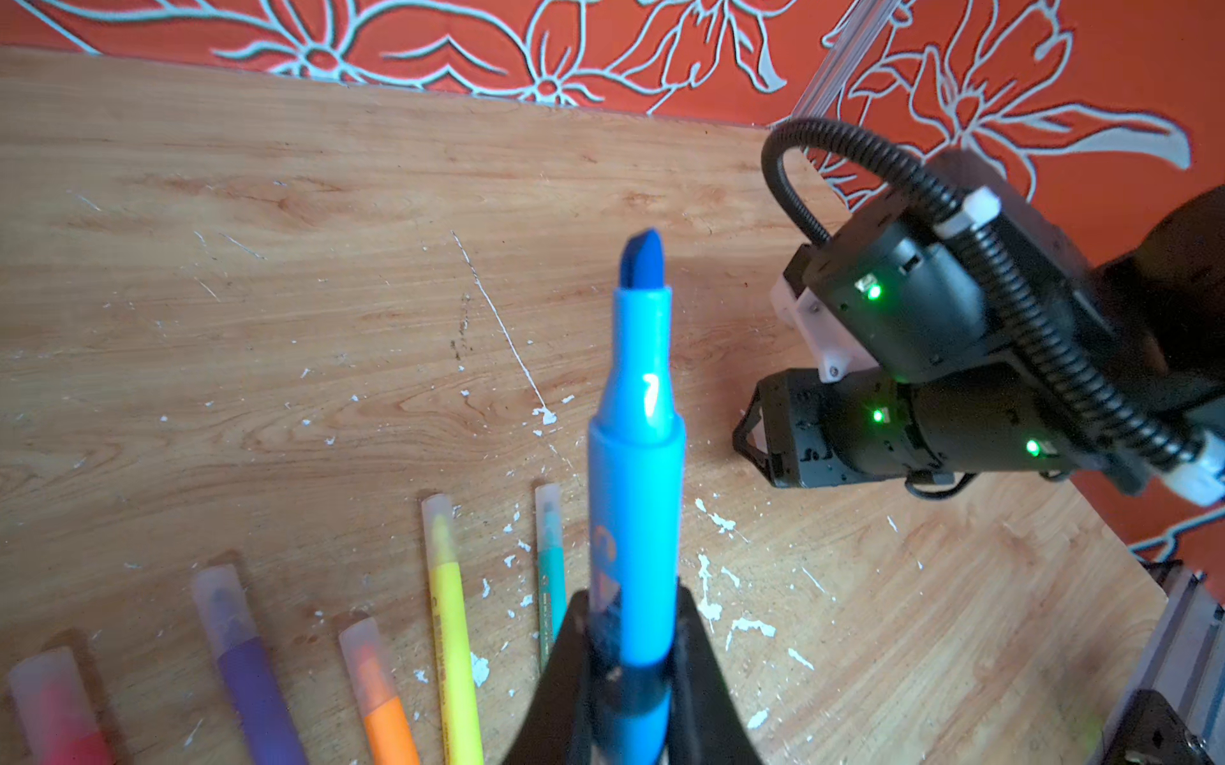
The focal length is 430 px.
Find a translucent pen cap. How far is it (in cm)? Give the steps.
Position in the image: (219, 596)
Endpoints: (209, 568), (236, 646)
Size in pixels = sqrt((236 - 209)^2 + (646 - 568)^2) = 83 px
Physical size ≈ 3.5 cm
Depth = focal length * physical size / size in pixels = 430 * 3.5 / 83 = 18.1 cm
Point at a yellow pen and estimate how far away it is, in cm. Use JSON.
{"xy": [453, 655], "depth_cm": 20.8}
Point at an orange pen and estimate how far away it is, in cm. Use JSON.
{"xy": [397, 737], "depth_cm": 18.7}
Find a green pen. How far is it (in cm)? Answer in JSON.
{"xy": [550, 564], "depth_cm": 24.5}
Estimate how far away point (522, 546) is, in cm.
25.4
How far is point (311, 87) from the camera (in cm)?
39.1
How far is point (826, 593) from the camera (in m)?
0.305
